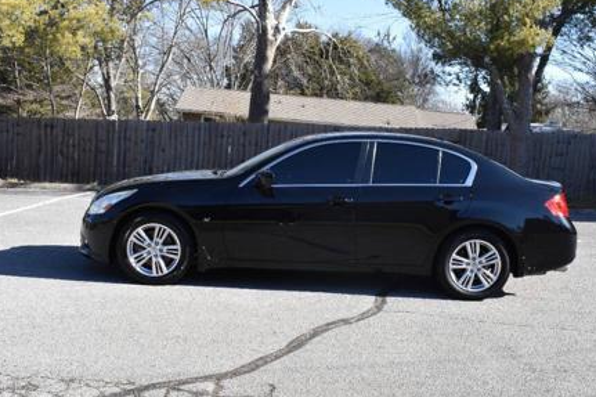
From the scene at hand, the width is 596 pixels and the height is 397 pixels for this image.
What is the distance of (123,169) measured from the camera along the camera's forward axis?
71.2 ft

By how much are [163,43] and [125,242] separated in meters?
37.1

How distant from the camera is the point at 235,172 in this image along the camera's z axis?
7.75m

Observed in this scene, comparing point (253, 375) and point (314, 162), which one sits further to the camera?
point (314, 162)

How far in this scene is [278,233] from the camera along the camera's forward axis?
741 centimetres

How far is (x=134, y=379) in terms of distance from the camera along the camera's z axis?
15.9 feet

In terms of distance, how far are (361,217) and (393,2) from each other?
13159mm

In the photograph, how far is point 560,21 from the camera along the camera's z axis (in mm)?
19776

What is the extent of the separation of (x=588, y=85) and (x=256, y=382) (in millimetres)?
31225

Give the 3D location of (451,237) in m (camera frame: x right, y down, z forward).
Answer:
(1.52, 0.38, 7.47)

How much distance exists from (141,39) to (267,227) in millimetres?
35810

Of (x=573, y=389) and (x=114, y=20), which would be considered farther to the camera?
(x=114, y=20)

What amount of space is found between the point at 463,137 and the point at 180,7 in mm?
23219

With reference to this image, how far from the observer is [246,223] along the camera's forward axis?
7407 mm

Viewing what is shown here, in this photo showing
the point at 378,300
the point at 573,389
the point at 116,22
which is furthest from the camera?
the point at 116,22

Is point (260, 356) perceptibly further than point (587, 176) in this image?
No

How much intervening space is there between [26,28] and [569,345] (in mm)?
15799

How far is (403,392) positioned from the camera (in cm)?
479

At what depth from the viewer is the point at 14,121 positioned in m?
22.0

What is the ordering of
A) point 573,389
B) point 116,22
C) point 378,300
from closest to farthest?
point 573,389 → point 378,300 → point 116,22

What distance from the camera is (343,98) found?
41.6 m

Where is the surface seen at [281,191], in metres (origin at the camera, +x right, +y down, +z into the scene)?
(-0.16, -0.07, 7.48)

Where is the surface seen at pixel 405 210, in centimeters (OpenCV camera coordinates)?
(105, 12, 741)
